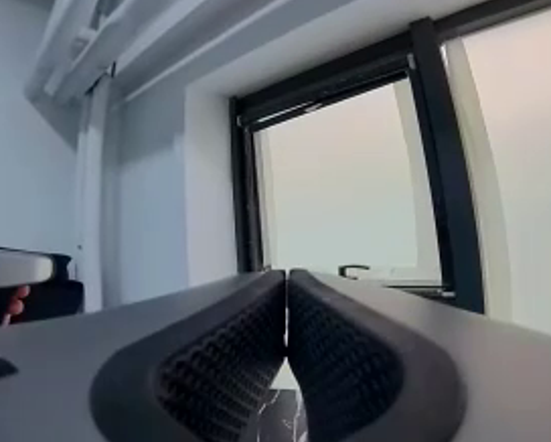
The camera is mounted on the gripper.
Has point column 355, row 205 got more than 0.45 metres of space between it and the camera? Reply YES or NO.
YES.
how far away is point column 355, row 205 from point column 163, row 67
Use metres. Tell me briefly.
Measured in 3D, the distance from point column 163, row 67 to point column 355, row 205 is 1.123 metres.
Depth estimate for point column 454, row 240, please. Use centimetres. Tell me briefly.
In this image, the depth of point column 454, row 240 is roughly 80.7 centimetres.
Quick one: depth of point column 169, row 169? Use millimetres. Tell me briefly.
Measured from the camera, point column 169, row 169 is 1294 millimetres away.
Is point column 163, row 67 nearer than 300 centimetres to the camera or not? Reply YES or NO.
YES.
